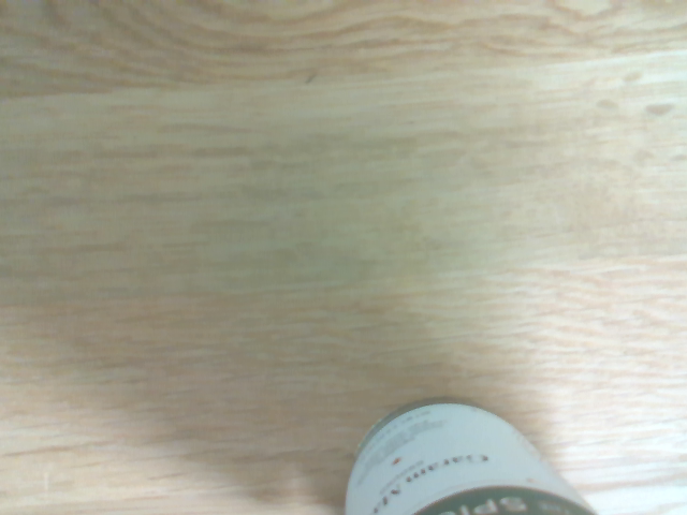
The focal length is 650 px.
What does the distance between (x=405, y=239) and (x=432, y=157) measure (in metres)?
0.026

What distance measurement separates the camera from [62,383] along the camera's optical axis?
0.200 meters

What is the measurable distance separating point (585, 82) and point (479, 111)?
32 millimetres

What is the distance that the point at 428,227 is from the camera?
0.196m

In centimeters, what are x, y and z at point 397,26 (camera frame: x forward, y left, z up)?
(18.6, -1.5, 6.4)

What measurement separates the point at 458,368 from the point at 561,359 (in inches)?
1.26

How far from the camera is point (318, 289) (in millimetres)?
198

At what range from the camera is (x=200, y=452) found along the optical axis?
205 millimetres

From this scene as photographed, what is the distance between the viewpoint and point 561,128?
0.631ft

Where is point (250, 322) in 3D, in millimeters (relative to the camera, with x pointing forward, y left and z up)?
(199, 29, -22)

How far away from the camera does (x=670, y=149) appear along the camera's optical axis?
19.4 cm

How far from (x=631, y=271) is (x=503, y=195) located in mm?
46

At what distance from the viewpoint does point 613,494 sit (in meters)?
0.212

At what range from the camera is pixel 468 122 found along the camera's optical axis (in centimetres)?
19.1

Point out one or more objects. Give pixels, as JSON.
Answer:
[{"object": "jar", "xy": [456, 475]}]
